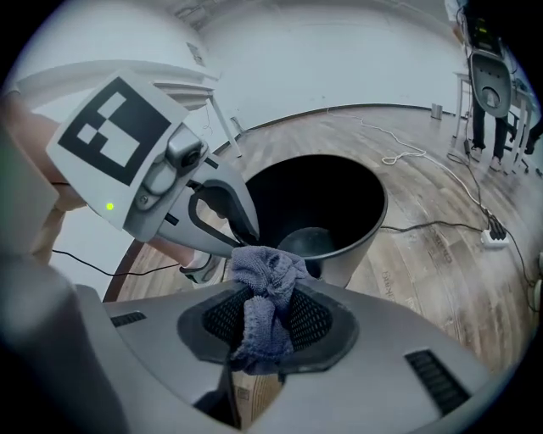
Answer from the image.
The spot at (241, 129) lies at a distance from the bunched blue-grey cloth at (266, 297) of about 341.5 cm.
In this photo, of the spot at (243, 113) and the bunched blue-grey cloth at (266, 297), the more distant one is the spot at (243, 113).
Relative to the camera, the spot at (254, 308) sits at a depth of 7.2 cm.
